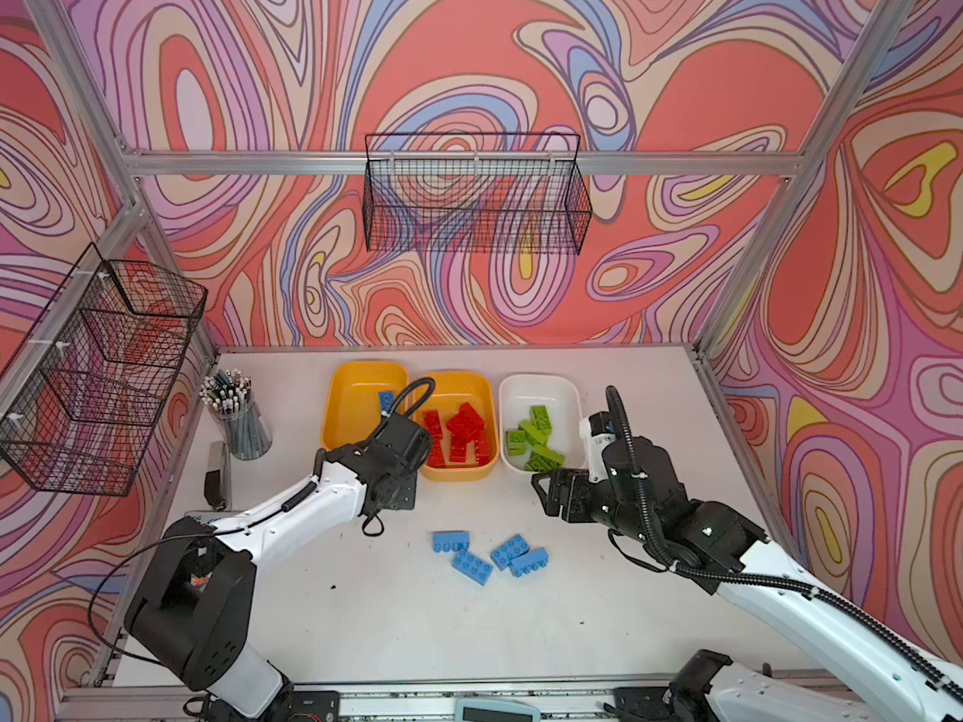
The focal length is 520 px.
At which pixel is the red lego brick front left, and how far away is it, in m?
(484, 448), 1.041 m
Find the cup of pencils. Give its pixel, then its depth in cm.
(227, 395), 91.5 cm
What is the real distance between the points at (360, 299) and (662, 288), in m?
0.683
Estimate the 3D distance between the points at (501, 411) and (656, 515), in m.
0.511
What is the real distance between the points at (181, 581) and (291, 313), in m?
0.822
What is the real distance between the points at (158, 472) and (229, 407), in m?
0.282
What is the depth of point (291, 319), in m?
1.222
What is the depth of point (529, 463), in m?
1.015
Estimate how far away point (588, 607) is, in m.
0.847
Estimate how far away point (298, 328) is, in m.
1.242
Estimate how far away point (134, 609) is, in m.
0.462
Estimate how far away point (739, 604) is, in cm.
51.2
